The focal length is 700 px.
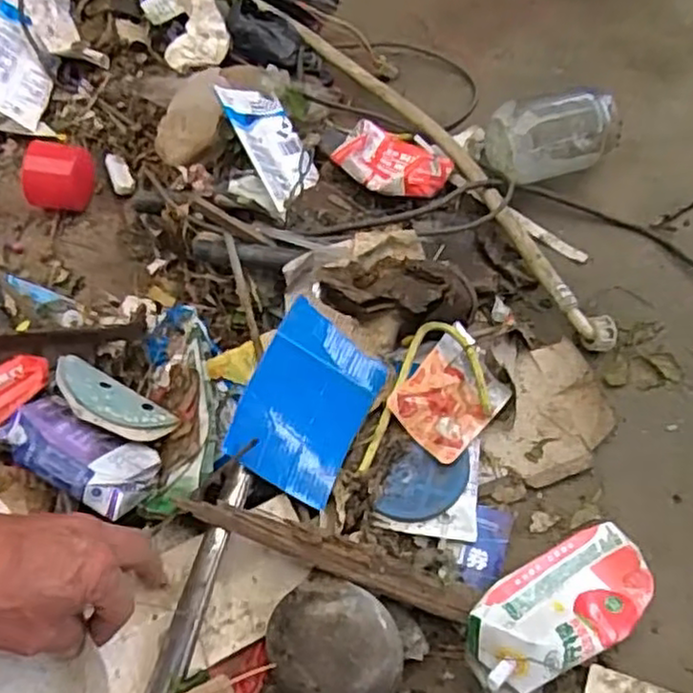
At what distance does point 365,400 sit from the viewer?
21.30 inches

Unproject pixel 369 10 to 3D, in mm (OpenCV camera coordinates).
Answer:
(30, -436, 915)

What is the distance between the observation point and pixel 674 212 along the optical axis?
2.280 ft

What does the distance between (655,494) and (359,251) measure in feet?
0.991

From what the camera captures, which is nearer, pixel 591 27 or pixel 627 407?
pixel 627 407

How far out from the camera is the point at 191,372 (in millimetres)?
535

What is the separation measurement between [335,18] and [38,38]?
33.4cm

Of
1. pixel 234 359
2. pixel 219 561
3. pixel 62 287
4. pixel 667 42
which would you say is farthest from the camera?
pixel 667 42

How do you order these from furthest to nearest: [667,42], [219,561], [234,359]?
[667,42], [234,359], [219,561]

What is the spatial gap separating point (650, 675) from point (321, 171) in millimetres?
510

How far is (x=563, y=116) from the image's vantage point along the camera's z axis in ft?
2.255

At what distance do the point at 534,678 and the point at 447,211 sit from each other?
442 millimetres

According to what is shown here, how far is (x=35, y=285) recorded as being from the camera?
657mm

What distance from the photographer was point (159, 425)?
0.523 meters

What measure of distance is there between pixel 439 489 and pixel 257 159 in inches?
13.37

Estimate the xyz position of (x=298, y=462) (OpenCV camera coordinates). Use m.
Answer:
(-0.034, 0.083, 0.502)

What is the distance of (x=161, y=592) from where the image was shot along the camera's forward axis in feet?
1.600

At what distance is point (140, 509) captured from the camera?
1.647 ft

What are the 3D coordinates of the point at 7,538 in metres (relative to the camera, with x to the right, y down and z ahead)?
(-0.174, 0.099, 0.362)

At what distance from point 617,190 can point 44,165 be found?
56.9 cm

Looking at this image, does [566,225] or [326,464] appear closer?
[326,464]

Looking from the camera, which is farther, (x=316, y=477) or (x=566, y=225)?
(x=566, y=225)

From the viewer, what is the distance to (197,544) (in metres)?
0.500
